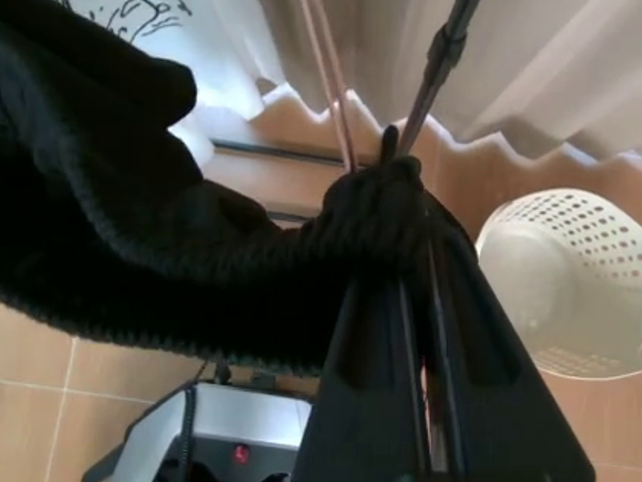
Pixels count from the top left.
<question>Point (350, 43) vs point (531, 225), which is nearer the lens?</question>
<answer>Point (350, 43).</answer>
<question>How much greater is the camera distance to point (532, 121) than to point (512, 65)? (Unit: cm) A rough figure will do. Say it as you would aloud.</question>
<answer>Twenty-five centimetres.</answer>
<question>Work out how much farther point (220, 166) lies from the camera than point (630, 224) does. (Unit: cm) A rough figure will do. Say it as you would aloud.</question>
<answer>Thirty-three centimetres.</answer>
